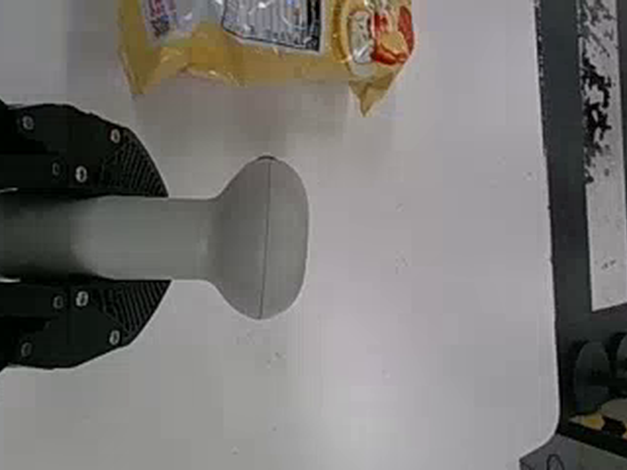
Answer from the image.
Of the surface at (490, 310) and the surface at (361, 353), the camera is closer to the surface at (361, 353).
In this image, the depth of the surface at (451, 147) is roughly forty-four centimetres.
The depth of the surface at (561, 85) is one hundred ninety-eight centimetres.
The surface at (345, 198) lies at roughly thirty-six centimetres from the camera.
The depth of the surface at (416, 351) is forty centimetres.
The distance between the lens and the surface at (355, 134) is thirty-seven centimetres.
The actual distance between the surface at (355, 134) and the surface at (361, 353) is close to nineteen centimetres.
